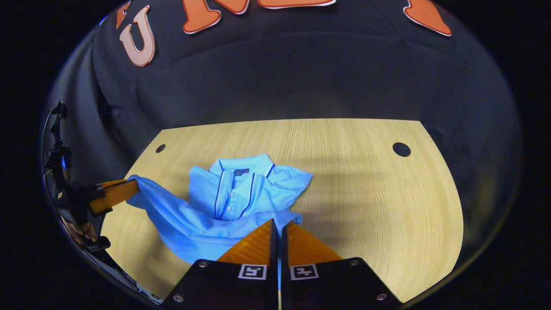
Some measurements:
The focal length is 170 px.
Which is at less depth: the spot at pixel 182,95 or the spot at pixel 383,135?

the spot at pixel 383,135

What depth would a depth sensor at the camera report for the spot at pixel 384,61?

approximately 24 cm

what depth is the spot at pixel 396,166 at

approximately 29 cm

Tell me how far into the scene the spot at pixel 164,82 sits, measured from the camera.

approximately 41 cm

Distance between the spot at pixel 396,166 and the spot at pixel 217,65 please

approximately 52 cm

